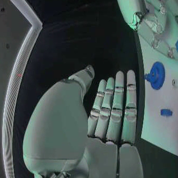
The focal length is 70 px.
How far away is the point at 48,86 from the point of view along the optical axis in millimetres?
699

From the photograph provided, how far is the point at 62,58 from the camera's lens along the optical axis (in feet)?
2.433

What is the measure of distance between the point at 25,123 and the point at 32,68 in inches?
26.05

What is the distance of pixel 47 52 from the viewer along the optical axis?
2.780 ft

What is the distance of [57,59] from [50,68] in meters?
0.113

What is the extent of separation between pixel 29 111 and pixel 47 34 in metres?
1.035

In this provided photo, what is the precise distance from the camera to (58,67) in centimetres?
72.6

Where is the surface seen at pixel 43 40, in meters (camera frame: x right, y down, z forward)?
(-0.746, -0.694, 0.972)

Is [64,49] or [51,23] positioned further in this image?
[51,23]

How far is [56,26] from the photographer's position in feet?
3.192

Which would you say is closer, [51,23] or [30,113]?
[30,113]

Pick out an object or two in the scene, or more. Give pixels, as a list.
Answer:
- small blue block (166, 112)

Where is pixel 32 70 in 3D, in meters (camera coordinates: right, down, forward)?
(-0.835, -0.246, 0.855)

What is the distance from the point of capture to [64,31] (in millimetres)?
865

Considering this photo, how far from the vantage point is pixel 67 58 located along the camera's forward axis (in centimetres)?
72.3

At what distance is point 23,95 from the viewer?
79.9 cm

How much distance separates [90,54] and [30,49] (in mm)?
1300
